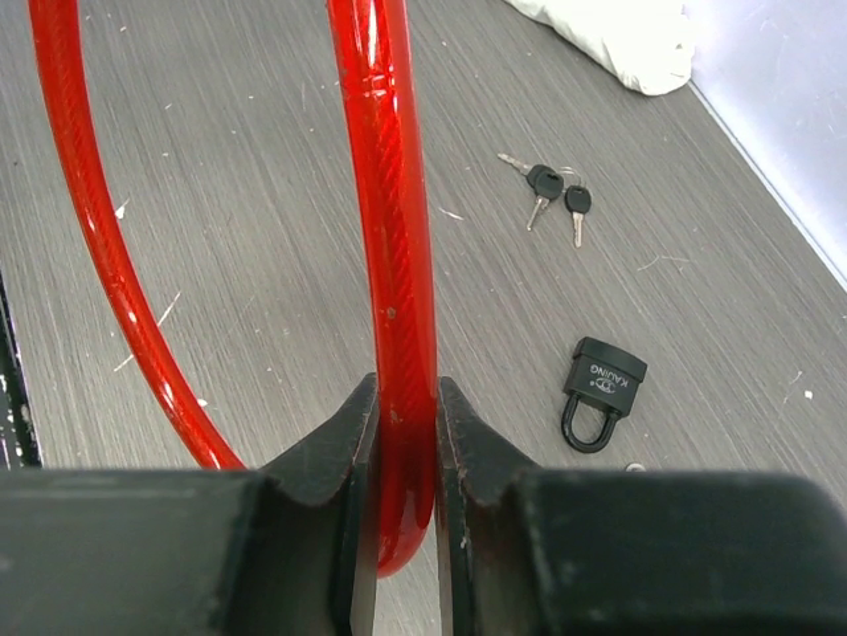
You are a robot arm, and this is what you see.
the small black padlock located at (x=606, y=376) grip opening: 5 centimeters.
